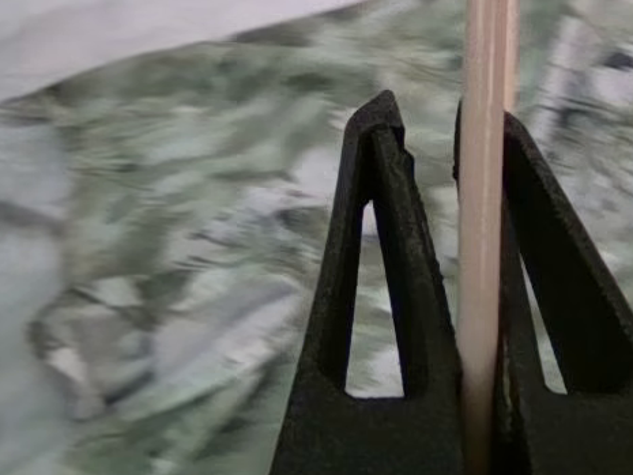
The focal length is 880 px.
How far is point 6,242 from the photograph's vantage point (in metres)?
0.505

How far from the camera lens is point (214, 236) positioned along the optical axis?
0.457 metres

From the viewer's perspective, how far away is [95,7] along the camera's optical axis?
62.7 centimetres

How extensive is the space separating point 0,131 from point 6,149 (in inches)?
0.75

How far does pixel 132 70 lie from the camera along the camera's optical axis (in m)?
0.556

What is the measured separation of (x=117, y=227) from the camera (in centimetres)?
47.6

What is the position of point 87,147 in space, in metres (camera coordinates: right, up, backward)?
(-0.134, 0.054, -0.521)

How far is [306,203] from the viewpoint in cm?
45.7

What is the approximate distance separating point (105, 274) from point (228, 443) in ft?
0.387

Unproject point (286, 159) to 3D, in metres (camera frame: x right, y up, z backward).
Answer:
(-0.017, 0.045, -0.498)

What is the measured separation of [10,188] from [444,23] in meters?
0.276

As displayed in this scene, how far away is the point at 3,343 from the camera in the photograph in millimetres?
466

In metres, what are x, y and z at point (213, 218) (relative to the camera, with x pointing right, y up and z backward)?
(-0.055, 0.011, -0.471)

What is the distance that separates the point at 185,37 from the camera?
0.586 m

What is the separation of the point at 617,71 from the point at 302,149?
178mm

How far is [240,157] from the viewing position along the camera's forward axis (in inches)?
20.00
